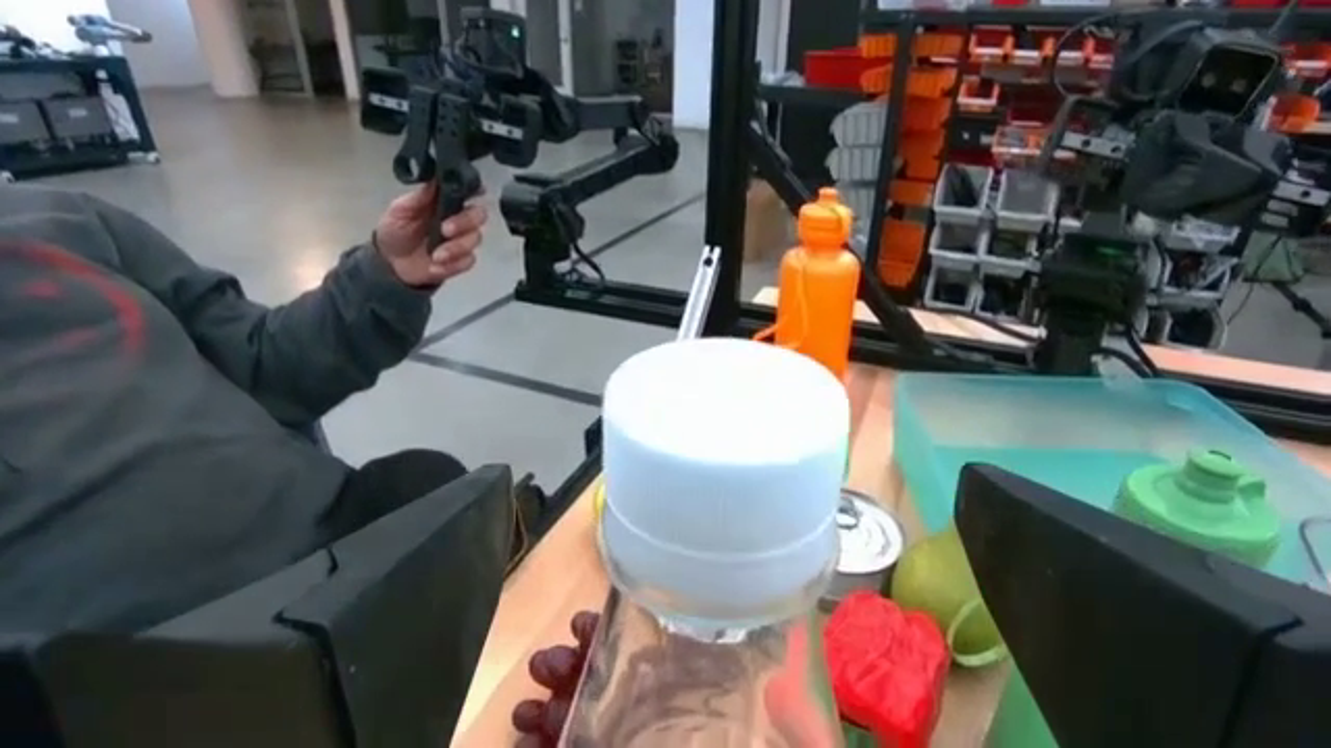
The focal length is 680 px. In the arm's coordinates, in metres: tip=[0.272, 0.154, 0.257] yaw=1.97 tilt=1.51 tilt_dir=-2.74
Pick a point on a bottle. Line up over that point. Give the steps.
Bottle: at (716, 518)
Where the gripper would land: (733, 490)
Error right in the picture ≈ -0.004 m
Error up in the picture ≈ -0.028 m
Picture right, in the arm's axes = (cos(yaw), sin(yaw)) = (cos(1.97), sin(1.97)) = (-0.389, 0.921)
Picture up, in the arm's axes = (-sin(yaw), cos(yaw)) = (-0.921, -0.389)
Move = error right · picture right + error up · picture up = -0.004 · (-0.389, 0.921) + (-0.028) · (-0.921, -0.389) = (0.027, 0.007) m
New position = tip + move = (0.272, 0.154) + (0.027, 0.007) = (0.299, 0.161) m
Length of the move = √(0.027² + 0.007²) = 0.028 m
Lined up before moving (within 0.02 m)? 0.028 ≥ 0.02, so no
